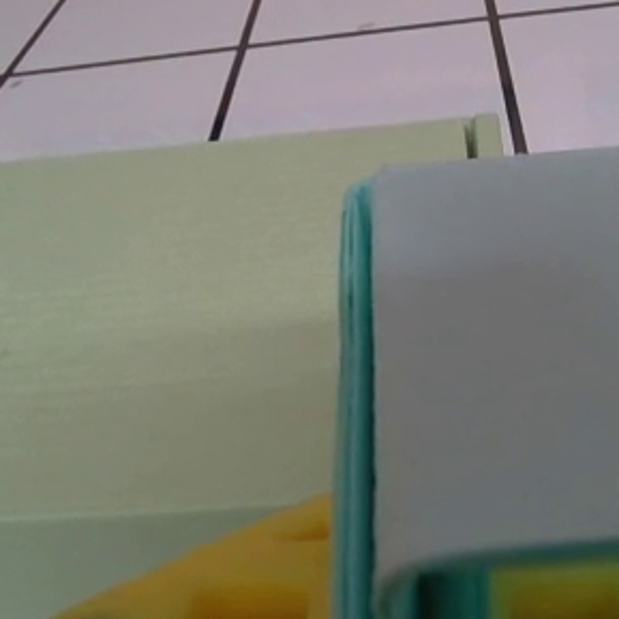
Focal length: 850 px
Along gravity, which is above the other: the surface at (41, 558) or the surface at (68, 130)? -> The surface at (41, 558)
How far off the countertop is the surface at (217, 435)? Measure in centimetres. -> 4.0 centimeters
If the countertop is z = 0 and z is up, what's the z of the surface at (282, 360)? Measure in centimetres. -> 4.1 centimeters
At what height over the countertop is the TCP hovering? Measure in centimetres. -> 6.1 centimeters
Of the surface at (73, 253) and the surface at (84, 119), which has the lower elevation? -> The surface at (84, 119)
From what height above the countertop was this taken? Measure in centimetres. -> 14.5 centimeters
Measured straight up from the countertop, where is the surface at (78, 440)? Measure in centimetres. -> 4.0 centimeters
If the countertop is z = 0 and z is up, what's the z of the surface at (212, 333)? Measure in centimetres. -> 4.1 centimeters
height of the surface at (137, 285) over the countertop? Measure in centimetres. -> 4.1 centimeters
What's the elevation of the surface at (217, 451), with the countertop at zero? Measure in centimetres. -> 4.0 centimeters
